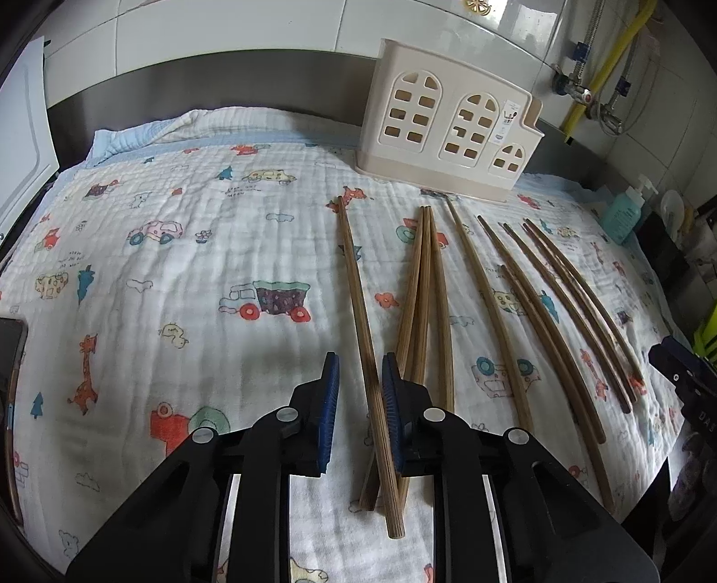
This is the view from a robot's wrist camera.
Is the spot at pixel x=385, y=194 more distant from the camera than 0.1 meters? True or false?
True
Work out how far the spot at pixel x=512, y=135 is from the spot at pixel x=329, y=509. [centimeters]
33 centimeters
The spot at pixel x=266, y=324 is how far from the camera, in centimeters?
15 centimeters
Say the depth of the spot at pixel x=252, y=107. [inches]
11 inches
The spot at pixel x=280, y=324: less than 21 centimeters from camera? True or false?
True
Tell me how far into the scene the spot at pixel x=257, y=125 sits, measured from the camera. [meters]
0.28 meters
